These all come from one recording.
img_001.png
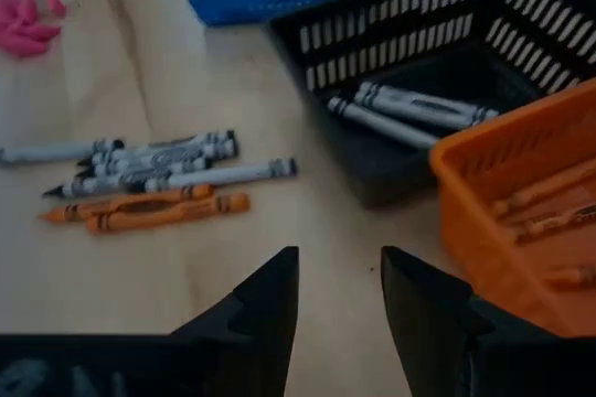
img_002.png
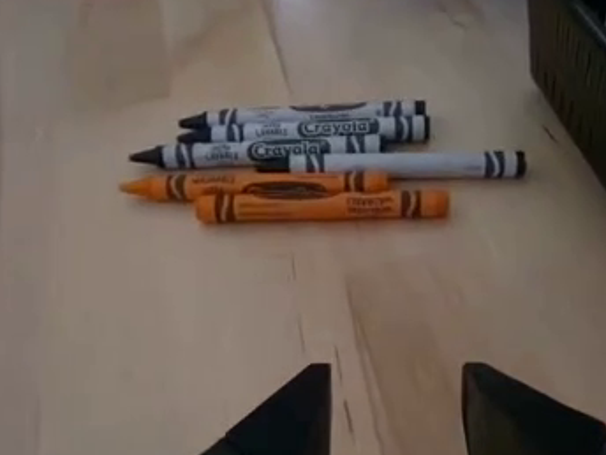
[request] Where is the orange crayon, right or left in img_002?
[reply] Right.
